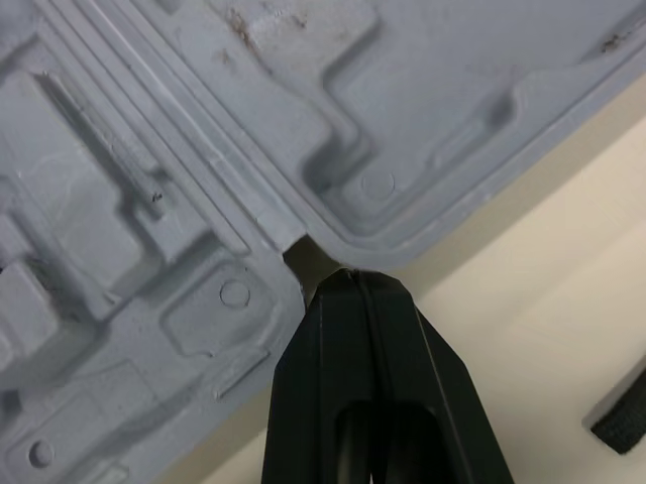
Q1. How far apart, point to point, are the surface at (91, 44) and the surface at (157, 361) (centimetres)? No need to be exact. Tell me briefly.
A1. Straight line: 8 cm.

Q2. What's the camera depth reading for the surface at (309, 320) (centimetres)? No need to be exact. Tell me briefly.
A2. Its depth is about 8 cm.

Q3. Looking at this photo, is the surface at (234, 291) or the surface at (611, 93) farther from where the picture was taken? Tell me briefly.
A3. The surface at (234, 291), it's more distant.

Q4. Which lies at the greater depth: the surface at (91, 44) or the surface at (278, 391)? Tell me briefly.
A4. The surface at (91, 44) is more distant.

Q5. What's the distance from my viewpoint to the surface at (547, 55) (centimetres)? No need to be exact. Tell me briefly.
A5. Roughly 10 cm from the viewpoint.

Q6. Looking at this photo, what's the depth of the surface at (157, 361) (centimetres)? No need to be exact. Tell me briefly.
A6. It's about 11 cm away.

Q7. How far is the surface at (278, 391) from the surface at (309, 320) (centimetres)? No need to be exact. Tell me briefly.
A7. Around 2 cm.

